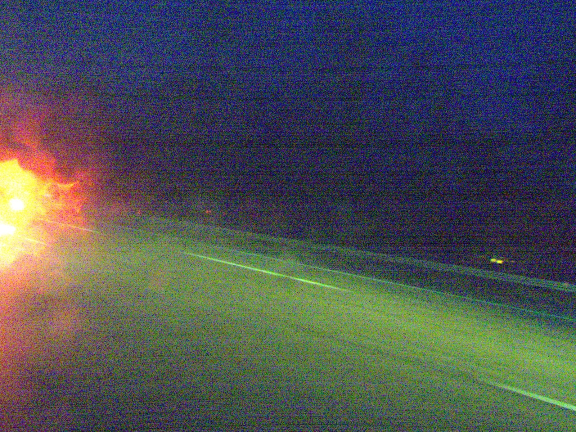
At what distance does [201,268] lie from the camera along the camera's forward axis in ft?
33.0

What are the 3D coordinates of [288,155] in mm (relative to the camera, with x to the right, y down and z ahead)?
(114, -6280, 38787)

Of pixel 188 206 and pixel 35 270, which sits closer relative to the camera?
pixel 35 270

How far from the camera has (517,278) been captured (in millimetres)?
13565

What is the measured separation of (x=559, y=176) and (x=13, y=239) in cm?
4802

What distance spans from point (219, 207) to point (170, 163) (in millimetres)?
7232

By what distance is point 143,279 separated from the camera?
7589mm

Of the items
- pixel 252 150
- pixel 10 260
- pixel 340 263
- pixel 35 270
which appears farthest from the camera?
pixel 252 150

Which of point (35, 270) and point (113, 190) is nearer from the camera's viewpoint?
point (35, 270)

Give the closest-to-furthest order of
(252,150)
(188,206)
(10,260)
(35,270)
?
(35,270) < (10,260) < (188,206) < (252,150)

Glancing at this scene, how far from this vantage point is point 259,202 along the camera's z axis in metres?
47.5

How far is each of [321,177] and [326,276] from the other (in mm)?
14876

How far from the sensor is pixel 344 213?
2984 cm

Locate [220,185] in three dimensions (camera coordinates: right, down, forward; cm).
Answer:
(-794, -349, 4266)

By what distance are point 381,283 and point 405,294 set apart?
2.26 metres

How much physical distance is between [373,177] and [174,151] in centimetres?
2398

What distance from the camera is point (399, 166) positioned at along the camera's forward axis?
32601 millimetres

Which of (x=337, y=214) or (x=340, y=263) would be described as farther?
(x=337, y=214)

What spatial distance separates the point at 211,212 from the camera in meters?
42.7

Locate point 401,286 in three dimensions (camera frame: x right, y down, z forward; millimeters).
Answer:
(3958, 2361, 12096)

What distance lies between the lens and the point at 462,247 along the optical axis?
1179 inches

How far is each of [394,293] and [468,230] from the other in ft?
77.8

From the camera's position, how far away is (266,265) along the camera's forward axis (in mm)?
12965
